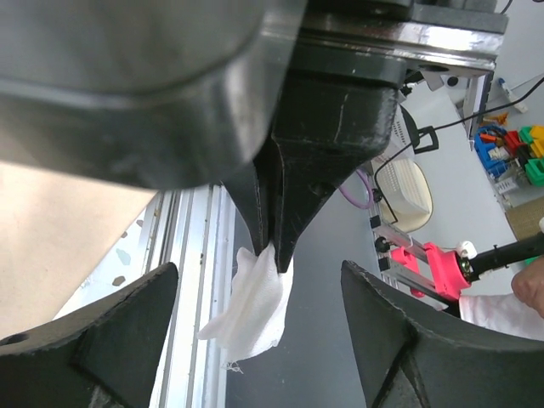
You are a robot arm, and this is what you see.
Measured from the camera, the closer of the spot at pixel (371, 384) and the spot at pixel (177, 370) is the spot at pixel (371, 384).
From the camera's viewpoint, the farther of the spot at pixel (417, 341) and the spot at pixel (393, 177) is the spot at pixel (393, 177).
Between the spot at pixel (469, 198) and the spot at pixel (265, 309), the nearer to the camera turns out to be the spot at pixel (265, 309).
